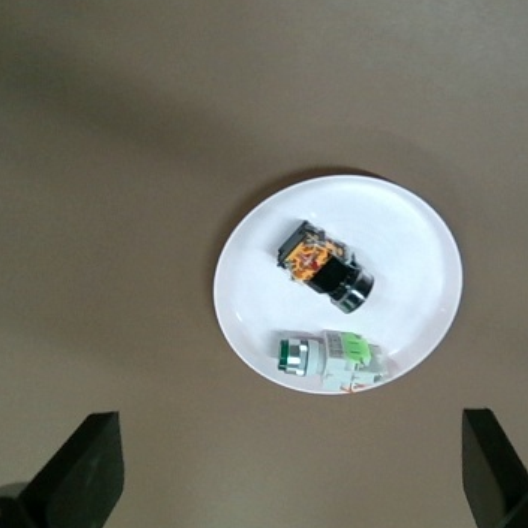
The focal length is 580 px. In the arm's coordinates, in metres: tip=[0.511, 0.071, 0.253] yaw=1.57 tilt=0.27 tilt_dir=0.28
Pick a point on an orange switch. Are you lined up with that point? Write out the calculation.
Orange switch: at (325, 265)
Spot straight below the gripper: (281, 162)
Gap right in the picture ≈ 0.027 m
Gap up in the picture ≈ -0.067 m
Picture right, in the arm's axes = (cos(yaw), sin(yaw)) = (cos(1.57), sin(1.57)) = (0.001, 1.000)
Picture up, in the arm's axes = (-sin(yaw), cos(yaw)) = (-1.000, 0.001)
Move = gap right * picture right + gap up * picture up = 0.027 * (0.001, 1.000) + (-0.067) * (-1.000, 0.001) = (0.067, 0.027) m
New position = tip + move = (0.511, 0.071) + (0.067, 0.027) = (0.578, 0.098) m
Length of the move = sqrt(0.067^2 + 0.027^2) = 0.072 m
Lined up (within 0.02 m)? 0.072 >= 0.02, so no
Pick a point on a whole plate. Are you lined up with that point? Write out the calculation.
Whole plate: at (418, 253)
Spot straight below the gripper: (281, 162)
Gap right in the picture ≈ 0.098 m
Gap up in the picture ≈ -0.074 m
Picture right, in the arm's axes = (cos(yaw), sin(yaw)) = (cos(1.57), sin(1.57)) = (0.001, 1.000)
Picture up, in the arm's axes = (-sin(yaw), cos(yaw)) = (-1.000, 0.001)
Move = gap right * picture right + gap up * picture up = 0.098 * (0.001, 1.000) + (-0.074) * (-1.000, 0.001) = (0.074, 0.098) m
New position = tip + move = (0.511, 0.071) + (0.074, 0.098) = (0.585, 0.169) m
Length of the move = sqrt(0.074^2 + 0.098^2) = 0.123 m
Lined up (within 0.02 m)? 0.123 >= 0.02, so no
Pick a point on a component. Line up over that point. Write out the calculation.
Component: at (329, 358)
Spot straight below the gripper: (281, 162)
Gap right in the picture ≈ 0.029 m
Gap up in the picture ≈ -0.142 m
Picture right, in the arm's axes = (cos(yaw), sin(yaw)) = (cos(1.57), sin(1.57)) = (0.001, 1.000)
Picture up, in the arm's axes = (-sin(yaw), cos(yaw)) = (-1.000, 0.001)
Move = gap right * picture right + gap up * picture up = 0.029 * (0.001, 1.000) + (-0.142) * (-1.000, 0.001) = (0.142, 0.029) m
New position = tip + move = (0.511, 0.071) + (0.142, 0.029) = (0.653, 0.100) m
Length of the move = sqrt(0.142^2 + 0.029^2) = 0.145 m
Lined up before moving (within 0.02 m)? 0.145 >= 0.02, so no
